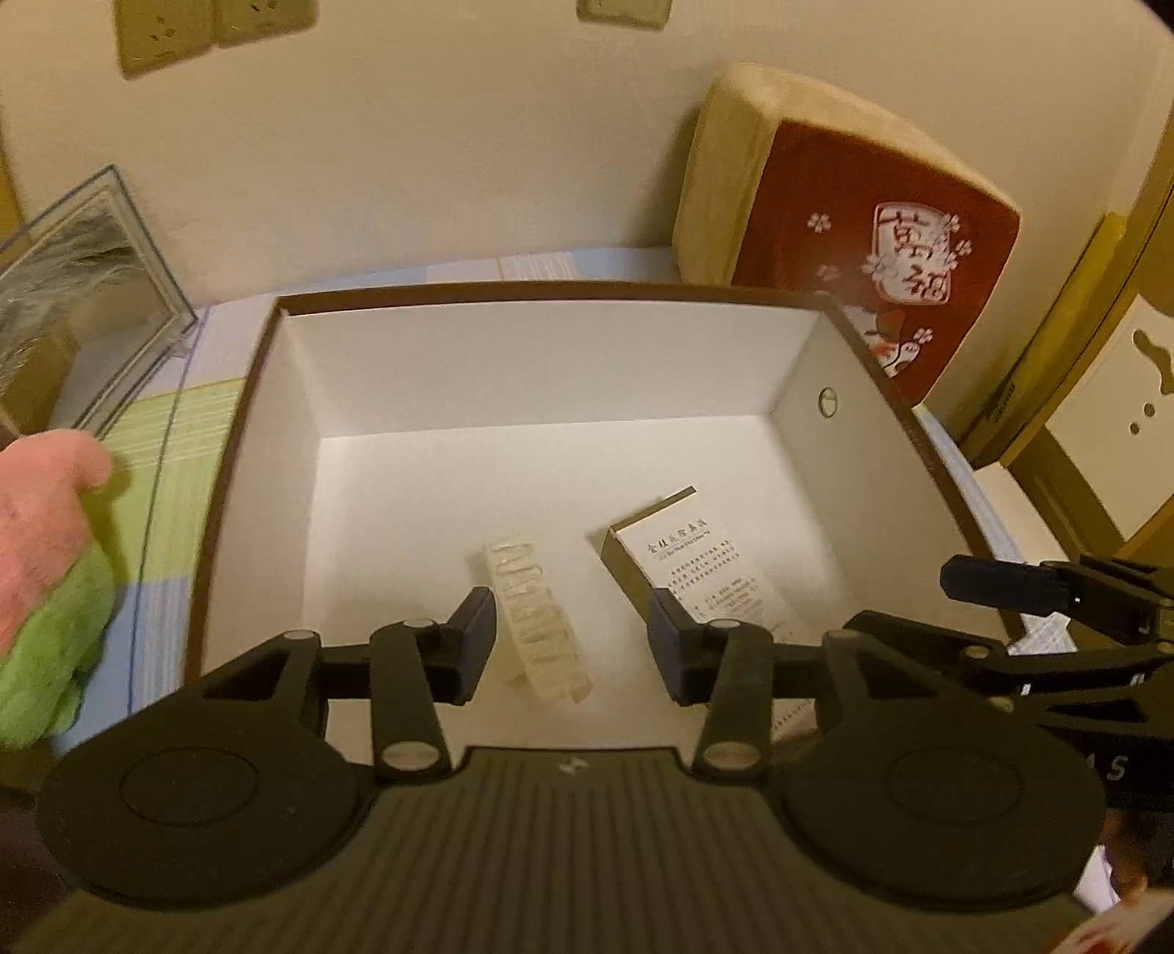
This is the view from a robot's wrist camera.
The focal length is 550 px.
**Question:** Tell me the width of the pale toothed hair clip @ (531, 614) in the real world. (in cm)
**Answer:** 2.7 cm

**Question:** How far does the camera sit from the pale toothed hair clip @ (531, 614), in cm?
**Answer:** 24.6 cm

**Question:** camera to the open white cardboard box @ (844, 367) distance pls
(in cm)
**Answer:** 31.6 cm

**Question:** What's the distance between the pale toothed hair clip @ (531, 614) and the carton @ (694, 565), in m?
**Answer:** 0.091 m

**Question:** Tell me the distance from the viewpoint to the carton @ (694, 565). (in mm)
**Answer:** 280 mm

